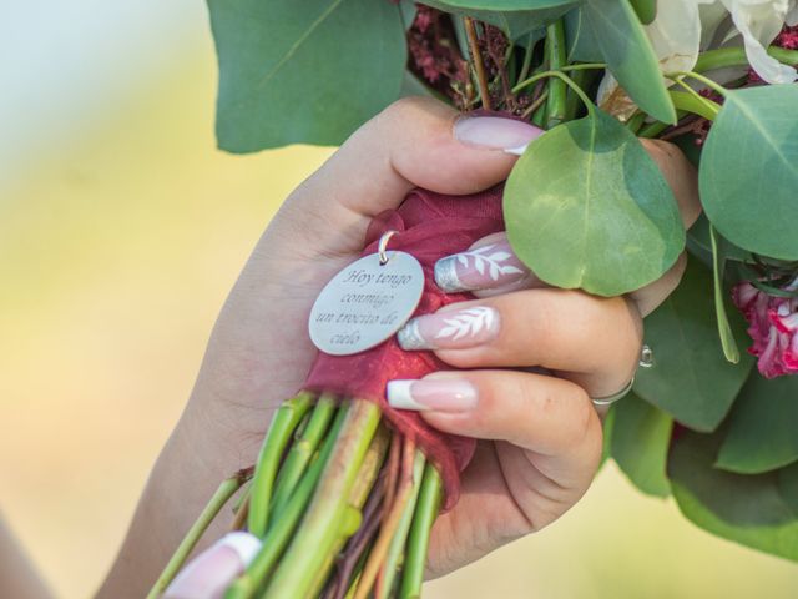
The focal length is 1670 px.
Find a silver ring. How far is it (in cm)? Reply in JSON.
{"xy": [626, 389], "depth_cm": 37.5}
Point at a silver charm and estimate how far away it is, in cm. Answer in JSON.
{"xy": [367, 302], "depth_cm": 35.0}
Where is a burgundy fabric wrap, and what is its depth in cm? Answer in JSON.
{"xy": [389, 361], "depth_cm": 34.2}
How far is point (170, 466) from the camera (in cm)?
41.1
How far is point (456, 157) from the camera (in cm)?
35.6
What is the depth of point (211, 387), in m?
0.402
